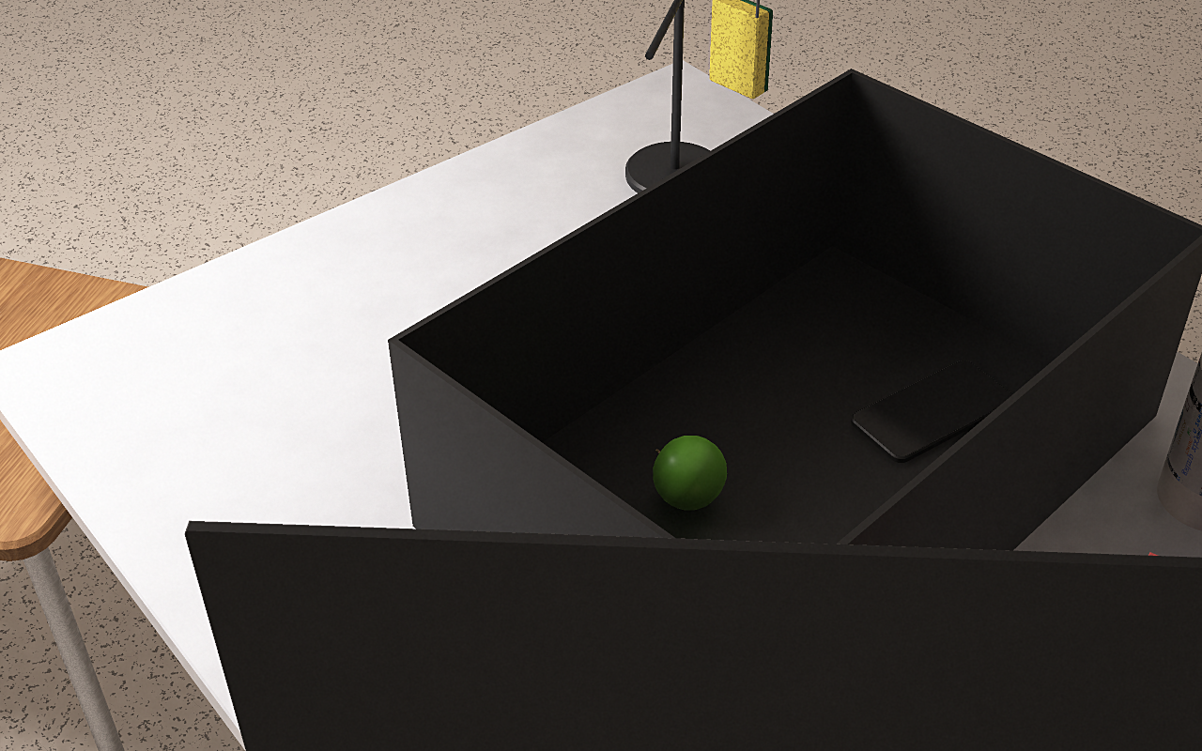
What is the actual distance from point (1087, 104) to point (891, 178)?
169.9 centimetres

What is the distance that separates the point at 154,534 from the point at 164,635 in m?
0.110

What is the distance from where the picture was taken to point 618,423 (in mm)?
1450

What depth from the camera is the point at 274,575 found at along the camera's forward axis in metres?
0.685

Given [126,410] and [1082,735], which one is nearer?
[1082,735]

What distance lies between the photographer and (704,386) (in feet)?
4.887

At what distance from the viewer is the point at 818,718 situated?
0.733 m

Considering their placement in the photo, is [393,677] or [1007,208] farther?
[1007,208]

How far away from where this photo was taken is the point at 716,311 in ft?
5.085

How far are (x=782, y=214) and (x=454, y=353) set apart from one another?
0.446 m

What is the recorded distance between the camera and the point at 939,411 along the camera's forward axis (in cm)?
144.7

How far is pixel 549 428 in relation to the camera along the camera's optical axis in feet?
4.691

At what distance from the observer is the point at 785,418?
1454 mm

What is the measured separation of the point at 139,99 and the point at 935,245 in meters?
2.076

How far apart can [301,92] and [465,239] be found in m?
1.580

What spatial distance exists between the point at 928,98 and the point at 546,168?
5.013 ft

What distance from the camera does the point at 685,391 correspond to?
1484 mm

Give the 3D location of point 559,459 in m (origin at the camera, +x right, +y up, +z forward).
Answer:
(-0.031, -0.062, 1.106)

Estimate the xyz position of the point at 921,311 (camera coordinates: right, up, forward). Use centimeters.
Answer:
(33.6, 6.7, 157.5)

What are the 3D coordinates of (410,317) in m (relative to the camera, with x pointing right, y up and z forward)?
(-0.200, 0.061, 1.579)

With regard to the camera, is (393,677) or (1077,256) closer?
(393,677)
